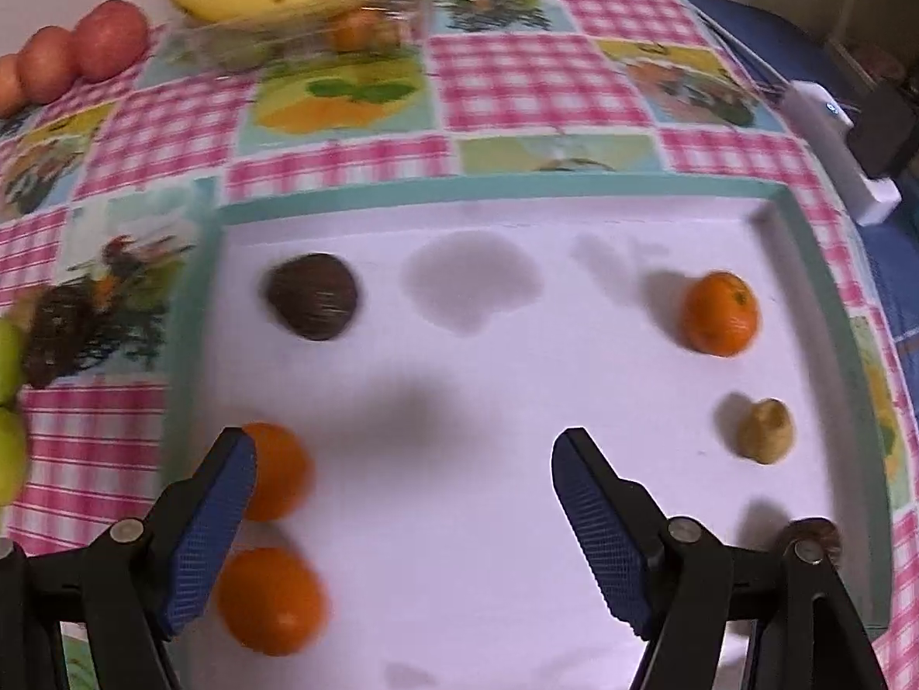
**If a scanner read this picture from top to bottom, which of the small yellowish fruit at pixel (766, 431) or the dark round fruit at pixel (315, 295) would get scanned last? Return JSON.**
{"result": "the small yellowish fruit"}

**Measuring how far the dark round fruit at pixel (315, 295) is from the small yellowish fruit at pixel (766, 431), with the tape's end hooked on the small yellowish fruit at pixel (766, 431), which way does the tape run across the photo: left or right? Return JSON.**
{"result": "left"}

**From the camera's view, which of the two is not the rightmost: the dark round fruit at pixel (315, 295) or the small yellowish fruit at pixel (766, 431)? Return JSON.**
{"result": "the dark round fruit"}

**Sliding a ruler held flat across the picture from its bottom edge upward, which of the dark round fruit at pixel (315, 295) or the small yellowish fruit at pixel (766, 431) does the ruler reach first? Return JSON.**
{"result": "the small yellowish fruit"}

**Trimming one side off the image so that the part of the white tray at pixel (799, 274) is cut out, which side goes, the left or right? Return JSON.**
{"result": "right"}

